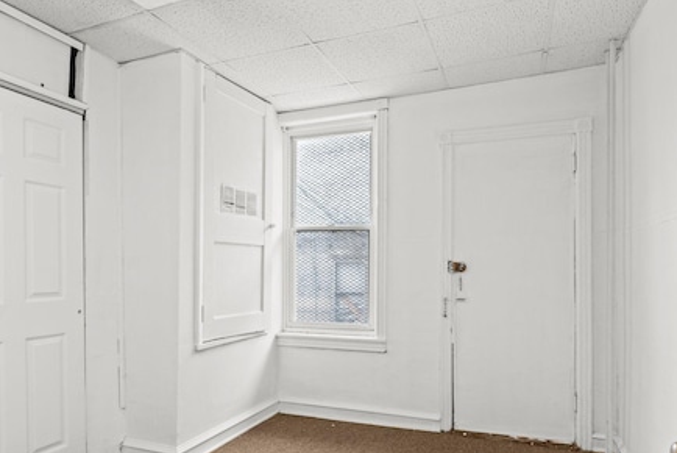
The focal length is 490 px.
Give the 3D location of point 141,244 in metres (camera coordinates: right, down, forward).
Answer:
(-1.26, 0.12, 3.04)

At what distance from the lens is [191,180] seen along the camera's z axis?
3.10m

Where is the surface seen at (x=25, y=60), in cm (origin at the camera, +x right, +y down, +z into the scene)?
(-165, -87, 259)

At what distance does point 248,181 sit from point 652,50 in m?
2.60

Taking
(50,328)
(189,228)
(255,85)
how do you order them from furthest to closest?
1. (255,85)
2. (189,228)
3. (50,328)

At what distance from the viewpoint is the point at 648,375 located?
2406 millimetres

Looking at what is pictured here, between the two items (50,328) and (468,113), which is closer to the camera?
(50,328)

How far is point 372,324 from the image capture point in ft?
13.0

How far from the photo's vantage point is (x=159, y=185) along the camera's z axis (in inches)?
119

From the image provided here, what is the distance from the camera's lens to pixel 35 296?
8.25ft

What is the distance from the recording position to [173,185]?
2998mm

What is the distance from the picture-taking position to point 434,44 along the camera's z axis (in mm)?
3050

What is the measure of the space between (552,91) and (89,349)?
3.48 m

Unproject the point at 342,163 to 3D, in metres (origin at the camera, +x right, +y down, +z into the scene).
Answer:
(0.03, -0.52, 4.16)

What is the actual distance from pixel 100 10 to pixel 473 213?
268 centimetres

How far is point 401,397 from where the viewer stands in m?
3.70

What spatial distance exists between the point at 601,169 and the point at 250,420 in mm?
3076

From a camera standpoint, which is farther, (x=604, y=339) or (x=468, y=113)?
(x=468, y=113)

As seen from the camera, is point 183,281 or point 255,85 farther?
point 255,85

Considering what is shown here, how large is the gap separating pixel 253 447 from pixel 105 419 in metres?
0.98

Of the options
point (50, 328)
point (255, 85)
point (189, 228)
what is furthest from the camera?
point (255, 85)

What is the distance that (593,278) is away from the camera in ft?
10.9

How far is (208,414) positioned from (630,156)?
3.03 meters
